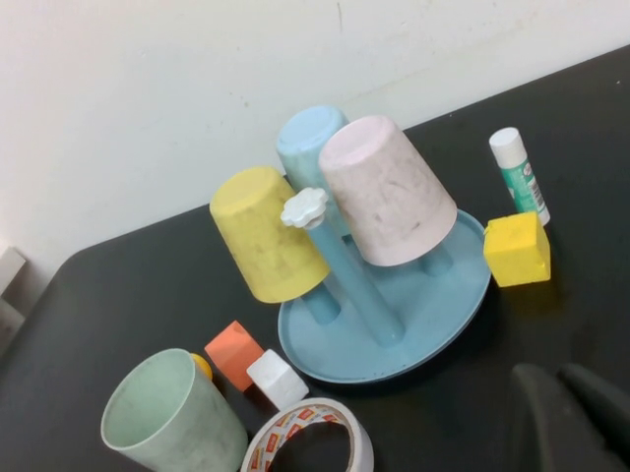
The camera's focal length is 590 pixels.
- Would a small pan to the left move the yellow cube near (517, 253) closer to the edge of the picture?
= yes
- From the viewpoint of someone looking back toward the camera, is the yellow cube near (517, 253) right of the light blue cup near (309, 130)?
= no
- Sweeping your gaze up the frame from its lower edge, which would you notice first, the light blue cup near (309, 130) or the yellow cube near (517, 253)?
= the yellow cube
